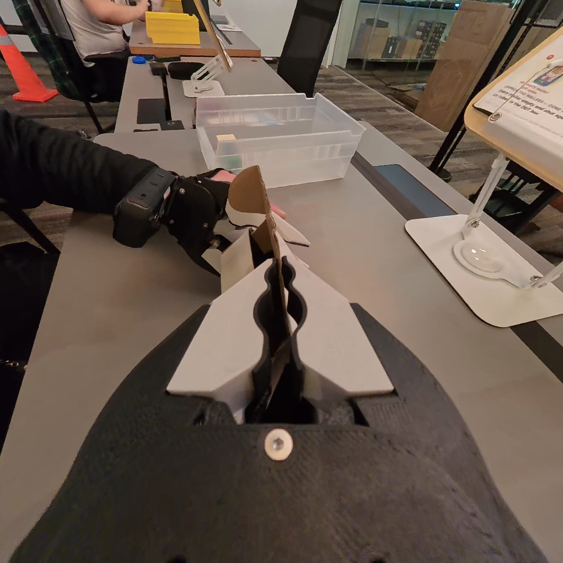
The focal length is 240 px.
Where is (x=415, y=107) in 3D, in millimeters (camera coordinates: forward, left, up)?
(3146, -1787, 2322)

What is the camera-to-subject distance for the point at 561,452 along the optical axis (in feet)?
0.773

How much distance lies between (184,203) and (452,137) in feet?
6.336

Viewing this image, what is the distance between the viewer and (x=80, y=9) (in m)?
1.354

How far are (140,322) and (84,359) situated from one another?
63 millimetres

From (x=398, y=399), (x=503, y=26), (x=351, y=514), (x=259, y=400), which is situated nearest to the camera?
(x=351, y=514)

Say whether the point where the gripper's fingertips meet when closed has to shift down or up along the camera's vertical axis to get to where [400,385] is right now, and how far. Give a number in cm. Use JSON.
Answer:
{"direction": "down", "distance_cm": 4.4}

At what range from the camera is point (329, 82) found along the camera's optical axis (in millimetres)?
3701

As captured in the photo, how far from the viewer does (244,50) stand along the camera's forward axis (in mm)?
1454

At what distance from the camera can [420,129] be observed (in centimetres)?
276.3

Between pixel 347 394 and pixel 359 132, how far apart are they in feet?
1.723

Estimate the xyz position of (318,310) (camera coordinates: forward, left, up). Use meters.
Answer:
(0.092, -0.014, -0.011)

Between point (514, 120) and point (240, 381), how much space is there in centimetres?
42.8

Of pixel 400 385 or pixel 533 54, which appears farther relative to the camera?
pixel 533 54

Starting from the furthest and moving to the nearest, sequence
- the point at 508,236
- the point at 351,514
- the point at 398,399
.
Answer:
the point at 508,236 > the point at 398,399 > the point at 351,514

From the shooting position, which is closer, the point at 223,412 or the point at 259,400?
the point at 223,412

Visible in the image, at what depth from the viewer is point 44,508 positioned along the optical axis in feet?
0.615

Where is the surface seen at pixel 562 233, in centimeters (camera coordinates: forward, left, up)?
(173.5, -206.6, 35.0)

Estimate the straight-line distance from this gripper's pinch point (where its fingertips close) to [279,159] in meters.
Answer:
0.355

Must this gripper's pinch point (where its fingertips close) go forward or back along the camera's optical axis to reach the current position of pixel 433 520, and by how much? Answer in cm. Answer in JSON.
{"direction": "back", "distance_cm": 11.2}

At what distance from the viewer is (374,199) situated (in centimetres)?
48.7

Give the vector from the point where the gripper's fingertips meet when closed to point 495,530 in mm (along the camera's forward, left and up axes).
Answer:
(-111, -37, -58)

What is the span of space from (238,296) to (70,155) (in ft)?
1.296

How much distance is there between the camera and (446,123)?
272.9 cm

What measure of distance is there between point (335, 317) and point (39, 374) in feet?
1.067

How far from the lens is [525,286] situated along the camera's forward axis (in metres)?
0.356

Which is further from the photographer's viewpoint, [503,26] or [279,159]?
[503,26]
